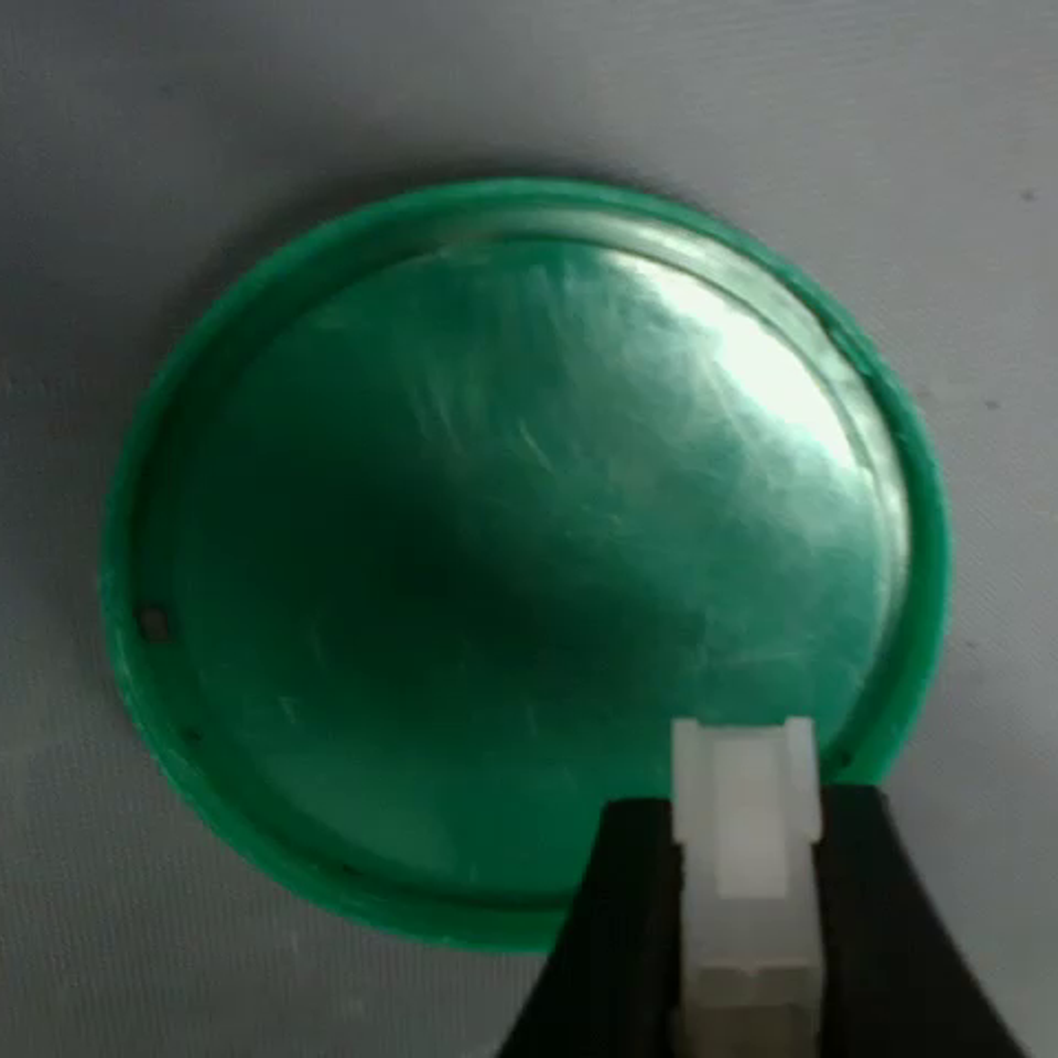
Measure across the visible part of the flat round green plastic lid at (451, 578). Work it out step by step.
Physical size ≈ 8.7 cm
Edge pixels: (141, 737), (881, 359)
Apparent size = √((881 − 141)² + (737 − 359)²) = 831 px
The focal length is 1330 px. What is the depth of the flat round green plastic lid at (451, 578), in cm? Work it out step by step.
Depth = focal length × physical size ÷ apparent size = 1330 × 8.7 ÷ 831 = 13.9 cm
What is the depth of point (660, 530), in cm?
14.5
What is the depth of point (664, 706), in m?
0.152
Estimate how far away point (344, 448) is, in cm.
13.7
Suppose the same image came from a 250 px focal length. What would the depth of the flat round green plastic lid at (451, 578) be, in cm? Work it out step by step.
Depth = focal length × physical size ÷ apparent size = 250 × 8.7 ÷ 831 = 2.6 cm
